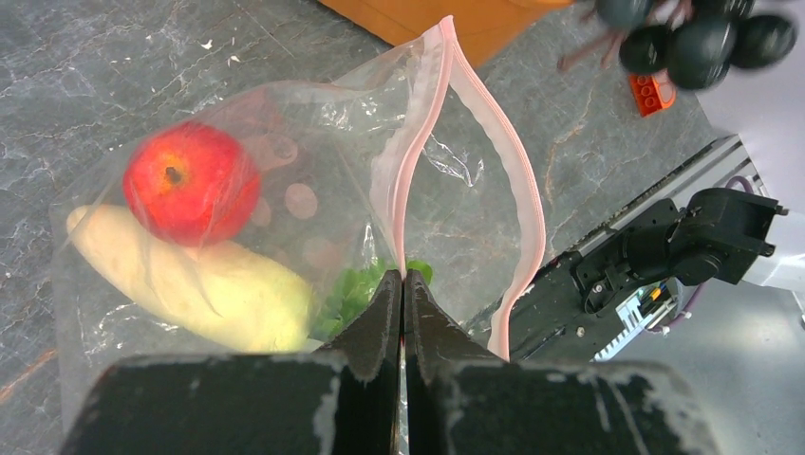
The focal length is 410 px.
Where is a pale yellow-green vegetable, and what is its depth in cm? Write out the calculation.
Location: (258, 294)
Endpoints: (66, 222), (308, 329)
Span in pixels = √((308 − 66)² + (329 − 222)²) = 265 px
Physical span ≈ 20.4 cm
Distance from the camera = focal length × physical span ÷ span in pixels = 410 × 20.4 ÷ 265 = 31.6 cm
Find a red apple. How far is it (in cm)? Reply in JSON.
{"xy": [191, 177], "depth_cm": 30.2}
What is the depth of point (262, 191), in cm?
33.4
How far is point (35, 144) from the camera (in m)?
0.31
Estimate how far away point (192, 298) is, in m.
0.30
